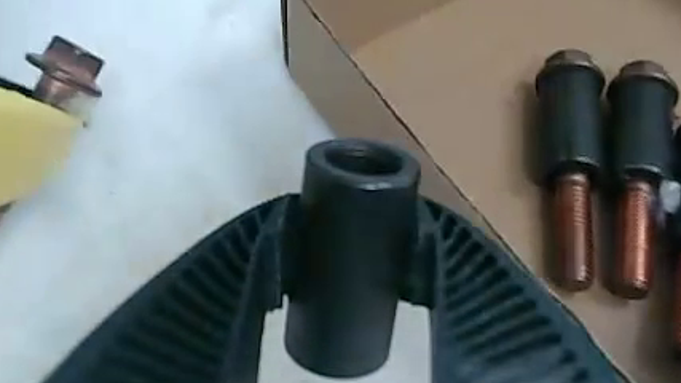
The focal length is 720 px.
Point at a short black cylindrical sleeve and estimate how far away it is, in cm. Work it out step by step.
Position in the image: (354, 273)
Edges: (321, 373), (371, 142)
Span in the image = √((371 − 321)² + (373 − 142)²) = 236 px
Actual span ≈ 4.0 cm
Distance from the camera = focal length × actual span / span in the image = 720 × 4.0 / 236 = 12.2 cm
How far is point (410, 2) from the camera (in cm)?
24.5
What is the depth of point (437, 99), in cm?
22.8
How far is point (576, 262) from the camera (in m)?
0.19
